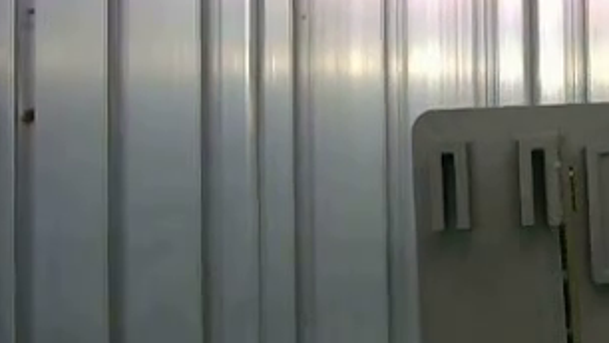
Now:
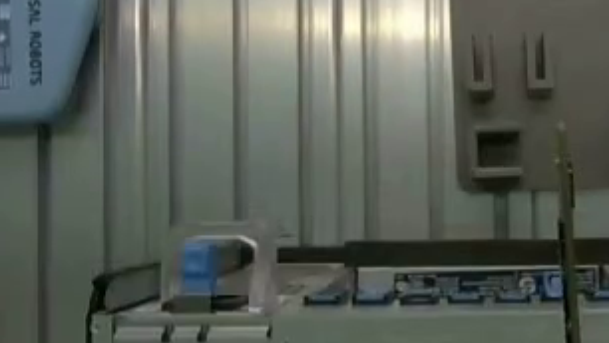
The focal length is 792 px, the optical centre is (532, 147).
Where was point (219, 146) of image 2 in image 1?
out of view
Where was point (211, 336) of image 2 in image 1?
out of view
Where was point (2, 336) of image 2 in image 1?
out of view
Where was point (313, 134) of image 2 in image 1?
out of view
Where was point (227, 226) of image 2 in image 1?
out of view
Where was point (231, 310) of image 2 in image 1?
out of view
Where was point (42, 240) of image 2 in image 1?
out of view
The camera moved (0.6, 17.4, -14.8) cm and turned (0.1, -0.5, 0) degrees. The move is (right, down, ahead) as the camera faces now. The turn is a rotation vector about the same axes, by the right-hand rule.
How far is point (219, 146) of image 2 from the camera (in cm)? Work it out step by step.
Same point in image 1: out of view, so can't triangulate
Depth ≈ 48.0 cm
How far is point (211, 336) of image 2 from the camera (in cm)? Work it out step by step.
Same point in image 1: out of view, so can't triangulate
Depth ≈ 31.2 cm
